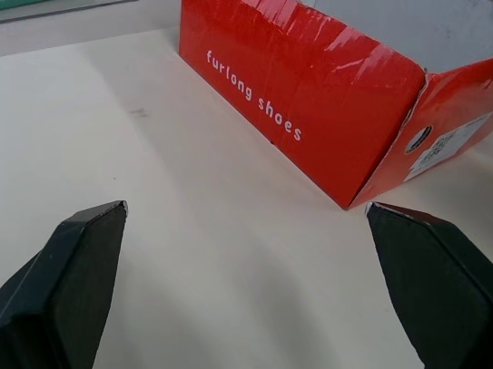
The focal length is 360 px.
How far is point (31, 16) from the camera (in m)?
0.298
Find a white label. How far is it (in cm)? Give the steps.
Position in the image: (448, 146)
Edges: (409, 179), (479, 116)
Span in pixels = sqrt((479 - 409)^2 + (179 - 116)^2) = 94 px
Actual span: about 5.2 cm
Depth = focal length * actual span / span in pixels = 360 * 5.2 / 94 = 19.9 cm
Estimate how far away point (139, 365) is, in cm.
11.7
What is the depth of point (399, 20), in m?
0.264
